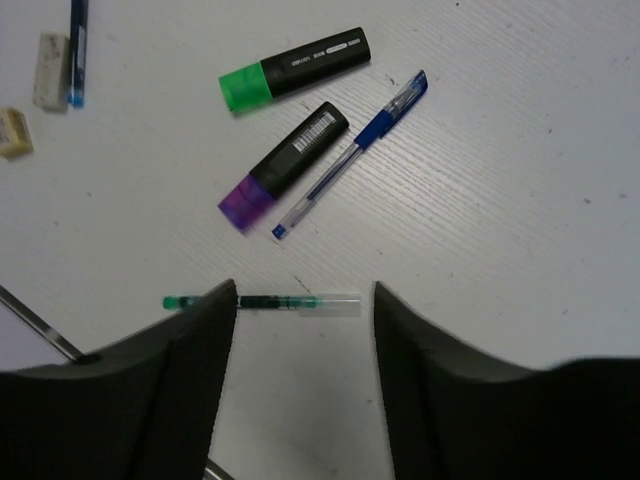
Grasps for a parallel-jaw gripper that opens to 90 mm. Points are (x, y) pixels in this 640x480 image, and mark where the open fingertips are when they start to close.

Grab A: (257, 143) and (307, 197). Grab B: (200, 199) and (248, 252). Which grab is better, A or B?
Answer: A

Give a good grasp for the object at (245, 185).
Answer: [[262, 143], [309, 191]]

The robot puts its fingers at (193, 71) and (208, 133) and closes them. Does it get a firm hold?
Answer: No

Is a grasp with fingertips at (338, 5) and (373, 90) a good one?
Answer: No

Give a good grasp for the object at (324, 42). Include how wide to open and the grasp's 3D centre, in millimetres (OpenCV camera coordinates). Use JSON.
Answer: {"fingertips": [[284, 42], [307, 103]], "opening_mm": 48, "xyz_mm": [-17, -122, 273]}

